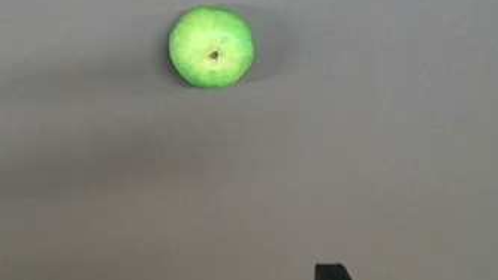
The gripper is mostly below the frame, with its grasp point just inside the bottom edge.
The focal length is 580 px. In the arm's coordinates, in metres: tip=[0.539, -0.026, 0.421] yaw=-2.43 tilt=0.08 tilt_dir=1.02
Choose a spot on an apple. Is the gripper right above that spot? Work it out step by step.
Apple: pixel (211, 48)
Where the gripper would land: (197, 76)
Offset right in the image: about 0.012 m
Offset up in the image: about 0.025 m
Image right, in the arm's axes = (cos(yaw), sin(yaw)) = (cos(-2.43), sin(-2.43)) = (-0.757, -0.653)
Image up, in the arm's axes = (-sin(yaw), cos(yaw)) = (0.653, -0.757)
Move = offset right * image right + offset up * image up = 0.012 * (-0.757, -0.653) + 0.025 * (0.653, -0.757) = (0.007, -0.027) m
Target = tip + move = (0.539, -0.026) + (0.007, -0.027) = (0.546, -0.053) m
Distance to move = sqrt(0.007^2 + (-0.027)^2) = 0.028 m
Lined up (within 0.02 m)? 0.028 >= 0.02, so no
